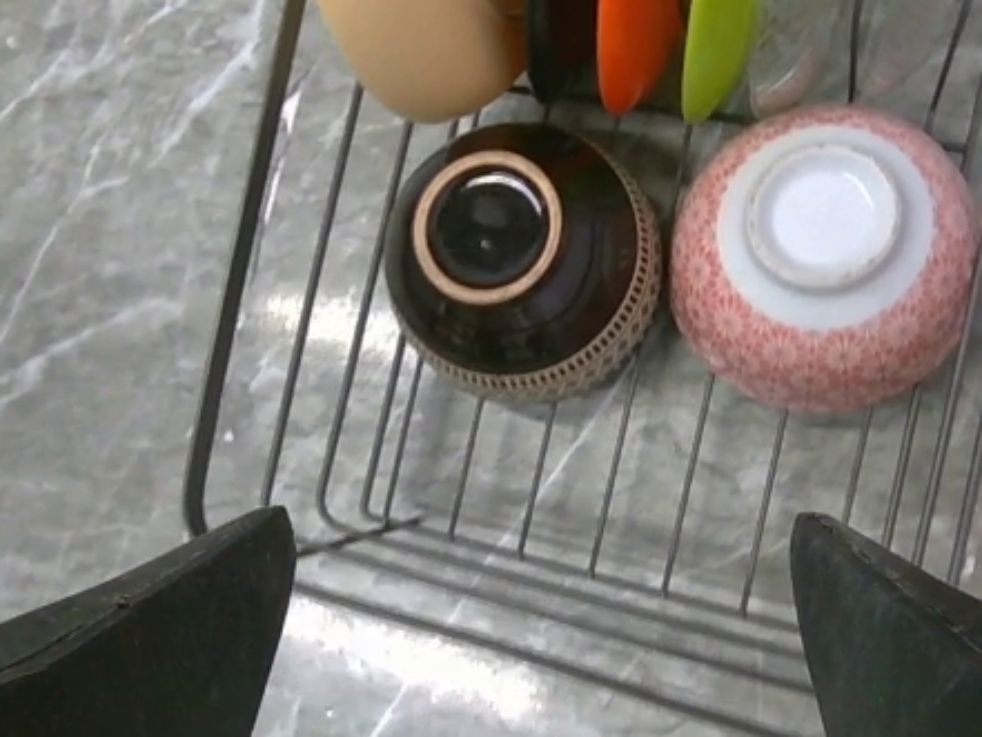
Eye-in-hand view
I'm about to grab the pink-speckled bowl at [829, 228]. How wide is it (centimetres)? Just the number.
10.1
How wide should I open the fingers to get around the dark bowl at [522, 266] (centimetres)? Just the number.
10.4
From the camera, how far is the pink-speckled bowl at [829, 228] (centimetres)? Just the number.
28.0
